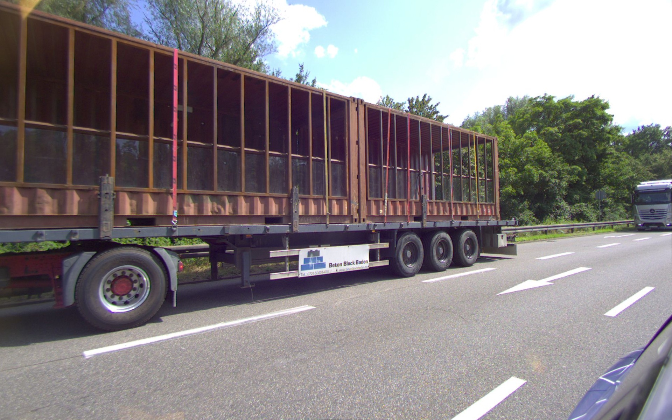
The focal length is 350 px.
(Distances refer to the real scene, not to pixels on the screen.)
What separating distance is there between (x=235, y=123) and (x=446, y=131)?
20.2ft

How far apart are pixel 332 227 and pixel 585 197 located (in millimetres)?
38642

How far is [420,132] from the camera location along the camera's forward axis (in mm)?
10543

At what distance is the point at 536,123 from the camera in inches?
1438

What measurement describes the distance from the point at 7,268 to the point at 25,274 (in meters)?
0.24

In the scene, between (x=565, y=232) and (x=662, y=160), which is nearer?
(x=565, y=232)

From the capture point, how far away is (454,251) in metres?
9.35

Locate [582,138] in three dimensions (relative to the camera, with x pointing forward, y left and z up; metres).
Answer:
(34.95, -25.29, 6.52)

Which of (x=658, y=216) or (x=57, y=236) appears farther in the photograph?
(x=658, y=216)

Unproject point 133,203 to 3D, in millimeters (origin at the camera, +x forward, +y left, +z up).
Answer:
(4745, 2704, 37)

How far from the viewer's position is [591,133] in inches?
1354

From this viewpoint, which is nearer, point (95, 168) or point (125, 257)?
point (125, 257)

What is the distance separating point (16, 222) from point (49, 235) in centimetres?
36

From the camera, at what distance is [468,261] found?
9769 mm

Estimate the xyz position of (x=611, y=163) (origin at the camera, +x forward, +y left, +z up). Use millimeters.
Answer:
(39273, -31695, 4562)

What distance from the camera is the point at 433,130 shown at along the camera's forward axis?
1036 centimetres

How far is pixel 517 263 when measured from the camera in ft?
33.3

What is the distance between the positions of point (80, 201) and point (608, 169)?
1827 inches

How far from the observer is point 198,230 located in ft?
17.1

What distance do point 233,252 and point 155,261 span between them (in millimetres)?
1960

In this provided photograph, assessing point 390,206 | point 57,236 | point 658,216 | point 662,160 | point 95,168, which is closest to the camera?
point 57,236

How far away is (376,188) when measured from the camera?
11.0 meters

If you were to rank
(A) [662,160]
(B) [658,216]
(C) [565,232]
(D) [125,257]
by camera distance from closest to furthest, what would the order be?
(D) [125,257]
(C) [565,232]
(B) [658,216]
(A) [662,160]
